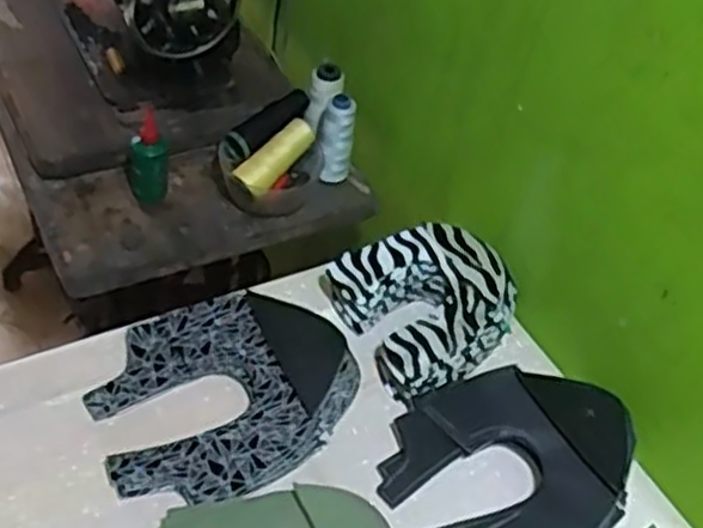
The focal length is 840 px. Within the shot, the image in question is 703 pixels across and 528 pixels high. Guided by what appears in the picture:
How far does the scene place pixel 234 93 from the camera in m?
1.143

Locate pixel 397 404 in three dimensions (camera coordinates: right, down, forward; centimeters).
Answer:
(4.4, 13.5, 81.4)

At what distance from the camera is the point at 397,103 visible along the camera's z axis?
39.41 inches

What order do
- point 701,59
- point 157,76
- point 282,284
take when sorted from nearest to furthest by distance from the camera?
point 701,59, point 282,284, point 157,76

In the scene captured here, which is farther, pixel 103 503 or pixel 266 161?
pixel 266 161

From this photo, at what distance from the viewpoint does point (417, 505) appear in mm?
742

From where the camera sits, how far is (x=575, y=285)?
32.42 inches

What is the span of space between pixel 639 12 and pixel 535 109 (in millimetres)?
151

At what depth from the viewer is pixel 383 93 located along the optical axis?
1025 mm

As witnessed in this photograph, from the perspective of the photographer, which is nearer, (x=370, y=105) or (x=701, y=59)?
(x=701, y=59)

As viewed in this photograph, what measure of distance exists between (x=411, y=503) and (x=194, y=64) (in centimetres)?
59.9

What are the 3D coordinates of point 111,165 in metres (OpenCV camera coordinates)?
(-0.288, -0.118, 0.989)

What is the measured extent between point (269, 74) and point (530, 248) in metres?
0.562

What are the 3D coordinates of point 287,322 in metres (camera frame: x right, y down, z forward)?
(-0.062, 0.056, 0.801)

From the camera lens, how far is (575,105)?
762 millimetres

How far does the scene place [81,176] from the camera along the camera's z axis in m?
0.976

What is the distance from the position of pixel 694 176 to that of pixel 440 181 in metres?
0.327

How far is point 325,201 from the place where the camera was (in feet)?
3.252

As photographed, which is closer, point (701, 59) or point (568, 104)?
point (701, 59)

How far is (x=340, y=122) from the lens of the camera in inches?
38.23

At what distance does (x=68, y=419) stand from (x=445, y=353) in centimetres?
35.6

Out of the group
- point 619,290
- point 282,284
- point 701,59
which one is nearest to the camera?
point 701,59

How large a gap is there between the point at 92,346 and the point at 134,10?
0.399 m
